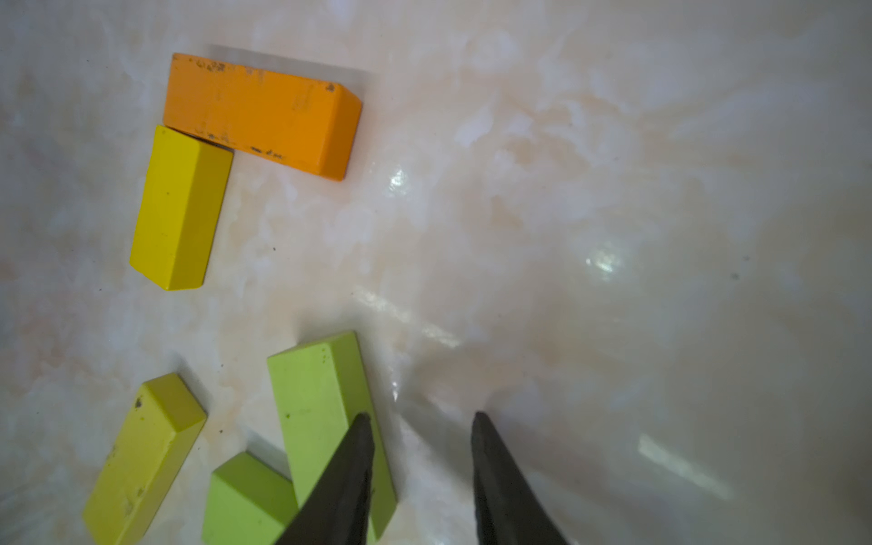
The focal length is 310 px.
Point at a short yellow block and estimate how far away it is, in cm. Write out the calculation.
Position in the image: (189, 165)
Edges: (161, 287), (195, 138)
Apparent span = √((195 - 161)² + (287 - 138)²) = 153 px
True span ≈ 5.9 cm
Depth = focal length · true span / apparent span = 310 · 5.9 / 153 = 12.0 cm
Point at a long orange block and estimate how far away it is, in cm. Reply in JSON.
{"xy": [286, 118], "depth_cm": 10.5}
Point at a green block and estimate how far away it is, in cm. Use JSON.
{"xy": [316, 373], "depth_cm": 9.8}
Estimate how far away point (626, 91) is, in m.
0.083
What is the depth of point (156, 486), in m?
0.141
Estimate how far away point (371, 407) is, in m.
0.108
